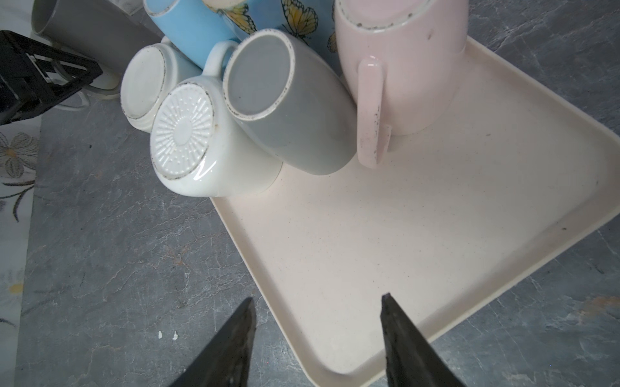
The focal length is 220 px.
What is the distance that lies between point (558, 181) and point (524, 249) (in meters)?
0.048

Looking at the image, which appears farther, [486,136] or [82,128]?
[82,128]

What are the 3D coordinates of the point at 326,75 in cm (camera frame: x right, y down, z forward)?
(0.7, -6.7, 13.9)

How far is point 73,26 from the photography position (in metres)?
0.259

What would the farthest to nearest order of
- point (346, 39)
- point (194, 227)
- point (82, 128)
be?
point (82, 128), point (194, 227), point (346, 39)

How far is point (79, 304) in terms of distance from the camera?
0.377m

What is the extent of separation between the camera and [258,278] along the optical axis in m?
0.226

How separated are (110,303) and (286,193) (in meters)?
0.351

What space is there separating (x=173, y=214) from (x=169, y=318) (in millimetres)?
126

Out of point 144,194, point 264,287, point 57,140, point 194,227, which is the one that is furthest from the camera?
point 57,140

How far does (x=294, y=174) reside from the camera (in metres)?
0.228

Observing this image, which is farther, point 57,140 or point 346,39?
point 57,140

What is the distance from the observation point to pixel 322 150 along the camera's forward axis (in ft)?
0.536

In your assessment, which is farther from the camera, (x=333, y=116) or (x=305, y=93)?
(x=333, y=116)

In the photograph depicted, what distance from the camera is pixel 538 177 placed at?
14.9 centimetres

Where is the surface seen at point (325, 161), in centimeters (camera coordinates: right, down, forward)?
(0.9, -2.0, 18.0)

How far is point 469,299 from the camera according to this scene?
157 mm

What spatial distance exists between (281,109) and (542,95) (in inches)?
7.03

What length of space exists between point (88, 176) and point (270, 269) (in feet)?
1.431

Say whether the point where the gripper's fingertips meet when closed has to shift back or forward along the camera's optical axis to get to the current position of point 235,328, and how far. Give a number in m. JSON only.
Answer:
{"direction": "back", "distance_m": 0.018}

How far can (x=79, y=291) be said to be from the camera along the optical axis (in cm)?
38.2

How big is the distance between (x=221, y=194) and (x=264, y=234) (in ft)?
0.220

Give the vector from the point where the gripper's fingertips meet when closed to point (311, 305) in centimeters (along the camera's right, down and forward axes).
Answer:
(-0.3, 5.2, 10.9)

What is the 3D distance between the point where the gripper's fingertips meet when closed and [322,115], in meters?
0.104

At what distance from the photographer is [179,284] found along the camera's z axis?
11.16 inches

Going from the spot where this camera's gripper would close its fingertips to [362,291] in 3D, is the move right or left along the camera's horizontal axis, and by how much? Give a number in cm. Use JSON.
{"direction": "right", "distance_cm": 4.0}

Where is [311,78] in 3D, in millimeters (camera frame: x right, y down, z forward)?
(-2, -59, 126)
